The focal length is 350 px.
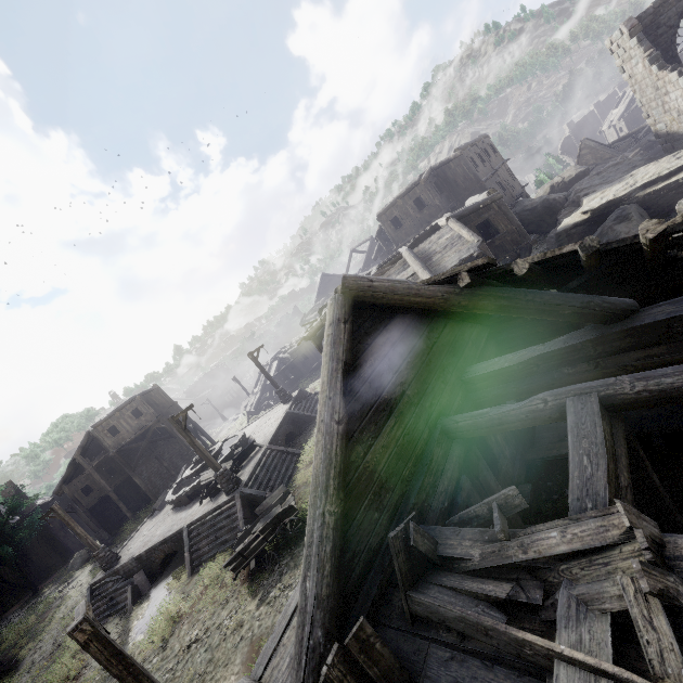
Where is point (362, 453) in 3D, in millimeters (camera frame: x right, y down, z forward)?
(315, 1656, 5129)

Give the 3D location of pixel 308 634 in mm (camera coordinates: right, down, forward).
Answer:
(-346, 3079, 3647)

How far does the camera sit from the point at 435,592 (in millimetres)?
3695

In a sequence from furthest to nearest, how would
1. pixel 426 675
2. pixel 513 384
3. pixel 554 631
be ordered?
pixel 513 384
pixel 426 675
pixel 554 631

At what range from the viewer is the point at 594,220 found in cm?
1715

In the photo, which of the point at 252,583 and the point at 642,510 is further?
the point at 252,583

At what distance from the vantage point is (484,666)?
310 centimetres

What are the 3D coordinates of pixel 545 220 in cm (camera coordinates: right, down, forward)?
(1484, -878, 2511)

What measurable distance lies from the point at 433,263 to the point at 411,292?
1060cm

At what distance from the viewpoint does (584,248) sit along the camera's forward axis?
436cm

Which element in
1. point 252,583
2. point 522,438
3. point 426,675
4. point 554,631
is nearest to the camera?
point 554,631

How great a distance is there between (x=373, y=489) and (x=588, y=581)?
8.66 feet

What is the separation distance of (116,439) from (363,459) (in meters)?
35.3

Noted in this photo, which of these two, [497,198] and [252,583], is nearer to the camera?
[252,583]

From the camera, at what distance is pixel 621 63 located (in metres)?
18.9

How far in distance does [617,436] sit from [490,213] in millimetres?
14181

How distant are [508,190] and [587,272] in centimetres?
2675

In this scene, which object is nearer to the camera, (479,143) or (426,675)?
(426,675)

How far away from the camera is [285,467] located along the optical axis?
1855 cm

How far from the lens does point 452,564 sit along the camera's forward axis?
13.1ft

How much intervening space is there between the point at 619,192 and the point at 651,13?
10714 millimetres

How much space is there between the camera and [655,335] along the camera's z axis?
516 cm

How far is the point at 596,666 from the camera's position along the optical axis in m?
2.47
